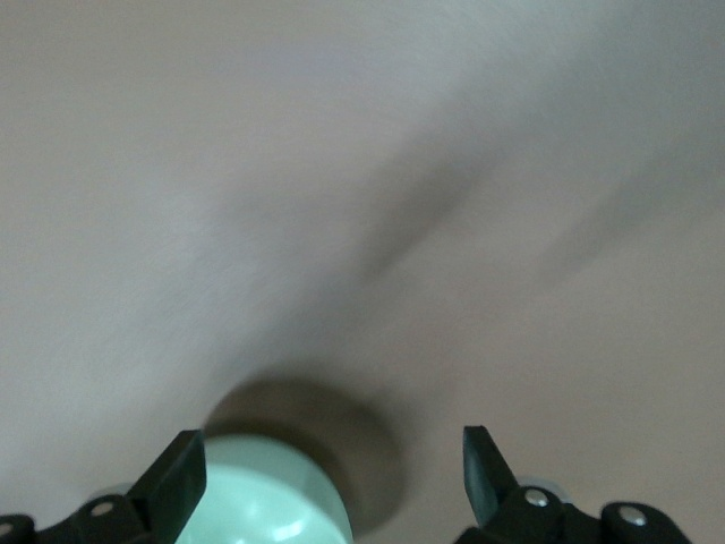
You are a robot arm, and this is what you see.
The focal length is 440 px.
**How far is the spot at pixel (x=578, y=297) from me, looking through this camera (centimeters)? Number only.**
21.9

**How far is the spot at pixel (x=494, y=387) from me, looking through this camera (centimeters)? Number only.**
23.8

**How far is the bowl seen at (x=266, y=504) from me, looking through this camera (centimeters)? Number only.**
23.3

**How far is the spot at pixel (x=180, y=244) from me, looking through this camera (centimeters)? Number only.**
22.5

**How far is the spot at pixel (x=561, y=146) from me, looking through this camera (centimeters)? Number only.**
19.7

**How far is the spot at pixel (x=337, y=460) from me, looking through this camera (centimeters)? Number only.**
26.0

